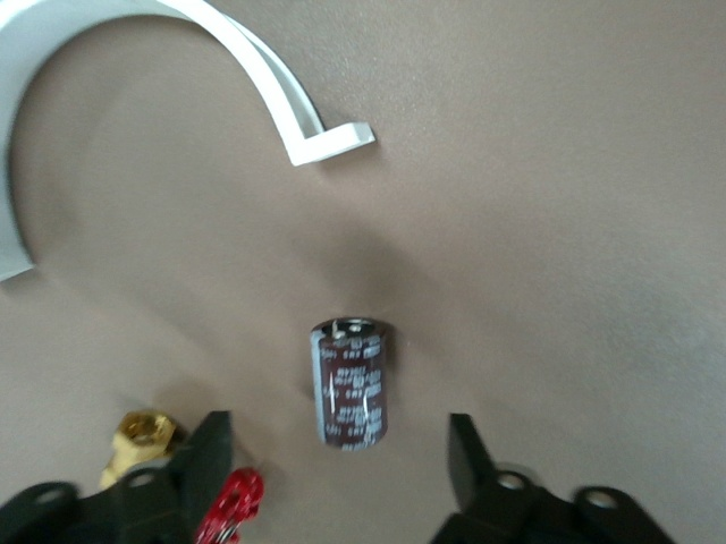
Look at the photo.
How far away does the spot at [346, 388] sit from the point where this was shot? 0.169 meters
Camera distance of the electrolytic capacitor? 0.168 meters
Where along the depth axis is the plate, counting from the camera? The camera can't see the plate from here.
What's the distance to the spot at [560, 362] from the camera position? 0.181 meters
